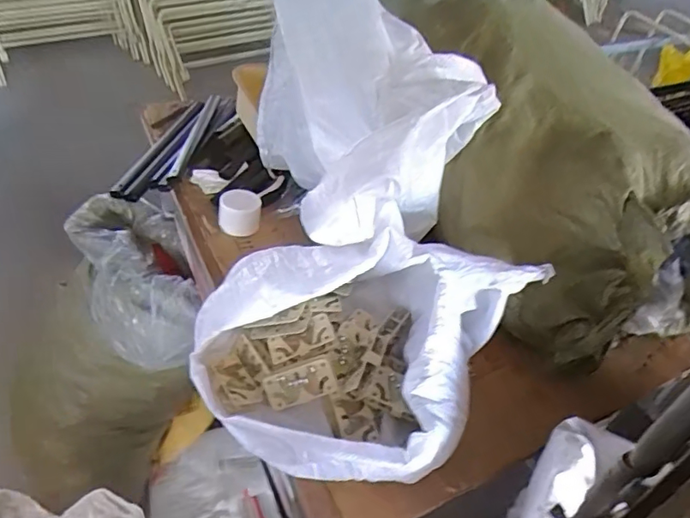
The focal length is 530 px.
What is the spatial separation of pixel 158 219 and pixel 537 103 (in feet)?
2.939

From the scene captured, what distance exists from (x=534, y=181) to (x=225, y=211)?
46.2 centimetres

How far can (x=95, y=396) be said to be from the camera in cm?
119.1

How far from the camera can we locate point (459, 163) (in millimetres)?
772

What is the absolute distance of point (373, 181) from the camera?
557 mm

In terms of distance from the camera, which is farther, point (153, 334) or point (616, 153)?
point (153, 334)

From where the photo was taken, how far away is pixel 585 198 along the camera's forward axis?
72.3 centimetres

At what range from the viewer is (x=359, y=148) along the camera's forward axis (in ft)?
1.857

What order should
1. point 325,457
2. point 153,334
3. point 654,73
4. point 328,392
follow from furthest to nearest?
point 654,73 > point 153,334 > point 328,392 > point 325,457

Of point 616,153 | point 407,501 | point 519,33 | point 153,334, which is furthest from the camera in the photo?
point 153,334

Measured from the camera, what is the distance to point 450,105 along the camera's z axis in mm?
554

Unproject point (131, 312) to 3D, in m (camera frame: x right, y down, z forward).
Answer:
(-0.445, 0.112, 1.114)

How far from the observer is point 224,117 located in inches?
44.48

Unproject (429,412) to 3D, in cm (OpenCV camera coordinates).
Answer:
(7.9, 14.3, 50.0)

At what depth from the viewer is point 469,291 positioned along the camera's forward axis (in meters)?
0.641

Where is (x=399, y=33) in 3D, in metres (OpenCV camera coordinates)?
(0.074, -0.303, 0.718)

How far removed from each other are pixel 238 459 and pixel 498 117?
3.264 feet

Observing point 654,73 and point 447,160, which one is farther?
point 654,73

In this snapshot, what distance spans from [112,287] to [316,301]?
0.621 meters

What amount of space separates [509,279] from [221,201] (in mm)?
473

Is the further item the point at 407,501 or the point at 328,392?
the point at 328,392

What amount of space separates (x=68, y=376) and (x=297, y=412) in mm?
840

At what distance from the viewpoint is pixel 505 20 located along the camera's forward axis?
2.868 feet
